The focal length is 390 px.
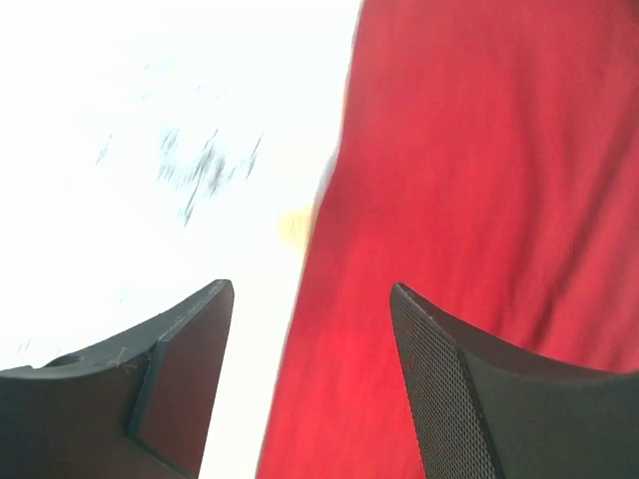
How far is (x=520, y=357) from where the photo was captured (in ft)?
0.25

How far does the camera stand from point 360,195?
19.1 centimetres

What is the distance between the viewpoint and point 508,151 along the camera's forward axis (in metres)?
0.20

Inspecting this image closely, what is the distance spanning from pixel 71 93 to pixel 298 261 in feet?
0.42

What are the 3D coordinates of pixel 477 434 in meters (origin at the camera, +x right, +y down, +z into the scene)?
(0.030, 0.035, 0.070)

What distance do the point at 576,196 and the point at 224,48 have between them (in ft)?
0.63

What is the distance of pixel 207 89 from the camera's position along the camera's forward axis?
0.563 ft

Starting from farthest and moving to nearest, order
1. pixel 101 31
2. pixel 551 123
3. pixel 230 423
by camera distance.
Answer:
1. pixel 230 423
2. pixel 551 123
3. pixel 101 31

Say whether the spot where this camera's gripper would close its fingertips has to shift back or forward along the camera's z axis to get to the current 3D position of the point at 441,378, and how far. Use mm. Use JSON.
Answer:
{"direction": "back", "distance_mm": 60}

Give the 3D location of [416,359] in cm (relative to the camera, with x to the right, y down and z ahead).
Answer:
(3.0, 3.3, 11.0)

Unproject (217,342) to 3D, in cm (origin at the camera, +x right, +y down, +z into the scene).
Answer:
(-3.2, 3.3, 13.1)

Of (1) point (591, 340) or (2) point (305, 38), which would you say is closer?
(2) point (305, 38)

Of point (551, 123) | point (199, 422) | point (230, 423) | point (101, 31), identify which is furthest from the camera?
point (230, 423)

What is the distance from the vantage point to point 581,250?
0.22 metres

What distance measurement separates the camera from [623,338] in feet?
0.80

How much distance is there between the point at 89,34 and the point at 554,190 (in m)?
0.23

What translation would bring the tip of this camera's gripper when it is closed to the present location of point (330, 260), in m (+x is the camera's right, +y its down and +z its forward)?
(0.011, -0.009, 0.051)

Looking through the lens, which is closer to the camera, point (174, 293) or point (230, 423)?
point (174, 293)

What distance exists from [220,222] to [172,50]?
0.257ft

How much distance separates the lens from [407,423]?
0.25 meters

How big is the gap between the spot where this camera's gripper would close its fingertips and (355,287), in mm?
63

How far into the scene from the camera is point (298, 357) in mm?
221

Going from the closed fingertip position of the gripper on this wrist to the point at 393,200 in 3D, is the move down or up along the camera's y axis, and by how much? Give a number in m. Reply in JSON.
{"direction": "up", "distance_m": 0.039}

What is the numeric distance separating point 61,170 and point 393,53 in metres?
0.16

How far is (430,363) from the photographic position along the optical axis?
9.7cm

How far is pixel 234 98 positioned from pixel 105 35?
0.06m

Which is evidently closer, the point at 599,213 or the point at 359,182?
the point at 359,182
